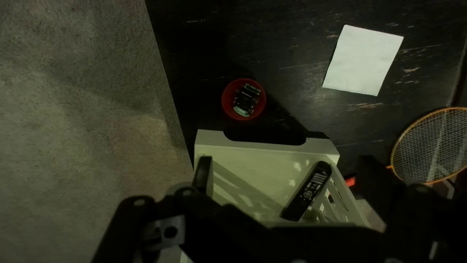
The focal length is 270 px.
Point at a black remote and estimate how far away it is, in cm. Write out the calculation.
Position in the image: (308, 191)
Opposite edges: (300, 187), (316, 198)
Size in the image = √((316 - 300)² + (198 - 187)²) = 19 px
Physical size ≈ 6.2 cm
Distance from the camera = focal length × physical size / size in the image = 270 × 6.2 / 19 = 88.1 cm
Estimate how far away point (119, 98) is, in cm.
124.7
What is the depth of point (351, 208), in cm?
64.9
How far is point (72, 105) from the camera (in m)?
1.259
